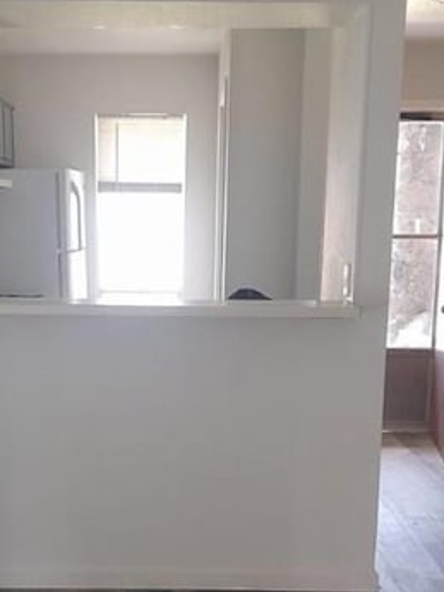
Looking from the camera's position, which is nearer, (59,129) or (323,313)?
(323,313)

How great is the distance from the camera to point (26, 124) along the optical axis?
7549mm

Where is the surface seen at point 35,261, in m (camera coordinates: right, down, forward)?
(-0.94, -0.17, 4.82)

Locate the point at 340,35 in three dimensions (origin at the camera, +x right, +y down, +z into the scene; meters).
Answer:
(0.47, -1.03, 4.09)

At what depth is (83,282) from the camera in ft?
18.8

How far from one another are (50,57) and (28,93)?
0.31 meters

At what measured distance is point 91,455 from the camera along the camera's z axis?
3736mm

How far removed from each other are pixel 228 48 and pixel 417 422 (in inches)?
117

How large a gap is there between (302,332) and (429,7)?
2.56m

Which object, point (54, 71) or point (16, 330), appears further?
point (54, 71)

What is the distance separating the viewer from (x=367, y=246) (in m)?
3.71

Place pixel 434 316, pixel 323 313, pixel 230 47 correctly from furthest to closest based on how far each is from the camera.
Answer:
pixel 434 316, pixel 230 47, pixel 323 313

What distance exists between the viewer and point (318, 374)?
374 centimetres

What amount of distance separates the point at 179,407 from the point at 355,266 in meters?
0.86

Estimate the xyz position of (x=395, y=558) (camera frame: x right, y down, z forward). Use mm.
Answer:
(771, 1166, 4213)

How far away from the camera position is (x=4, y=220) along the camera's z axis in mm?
4827

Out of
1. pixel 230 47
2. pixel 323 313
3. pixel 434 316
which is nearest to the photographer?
pixel 323 313

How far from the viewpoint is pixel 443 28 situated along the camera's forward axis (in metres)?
6.17

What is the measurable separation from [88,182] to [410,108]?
2.48 m

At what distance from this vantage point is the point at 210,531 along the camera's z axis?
3.78 m

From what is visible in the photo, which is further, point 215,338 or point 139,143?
point 139,143

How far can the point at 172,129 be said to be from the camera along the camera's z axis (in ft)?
25.4

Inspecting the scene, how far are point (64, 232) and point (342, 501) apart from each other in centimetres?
210
